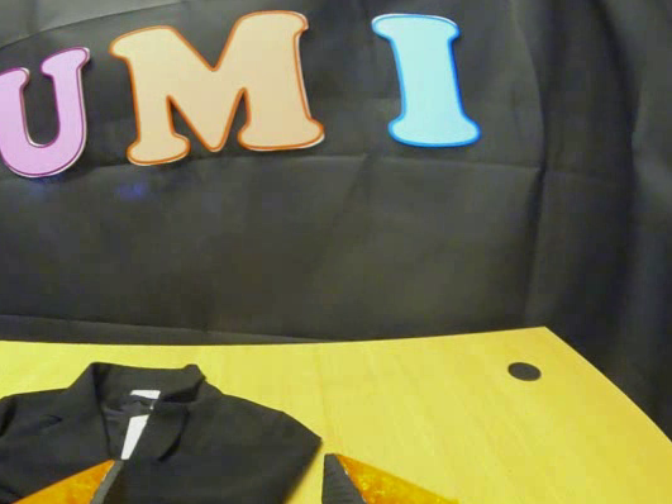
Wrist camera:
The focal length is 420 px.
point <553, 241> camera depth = 746 mm.
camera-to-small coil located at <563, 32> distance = No small coil in view.
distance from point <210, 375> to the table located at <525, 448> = 423 mm.
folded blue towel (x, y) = Not found.
